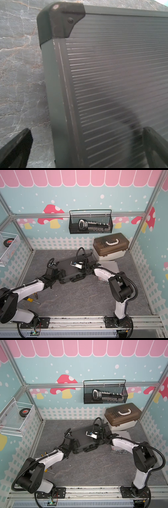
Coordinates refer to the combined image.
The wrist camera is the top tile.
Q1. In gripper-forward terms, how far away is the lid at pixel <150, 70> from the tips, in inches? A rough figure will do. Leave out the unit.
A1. 2

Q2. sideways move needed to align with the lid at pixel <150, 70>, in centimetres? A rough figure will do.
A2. right: 7

